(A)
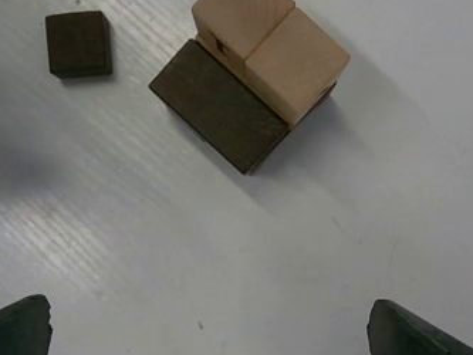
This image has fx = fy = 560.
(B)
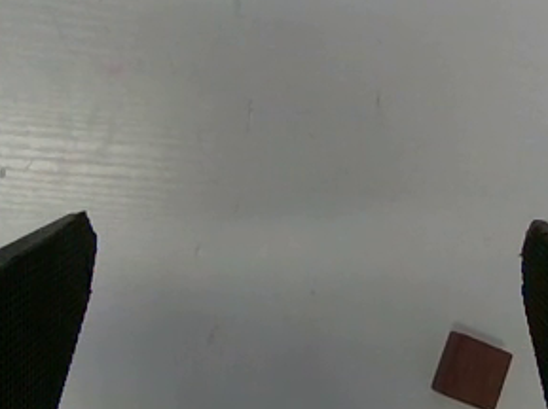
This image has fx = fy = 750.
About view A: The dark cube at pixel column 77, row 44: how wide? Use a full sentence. The real width of the dark cube at pixel column 77, row 44 is roughly 3.3 centimeters.
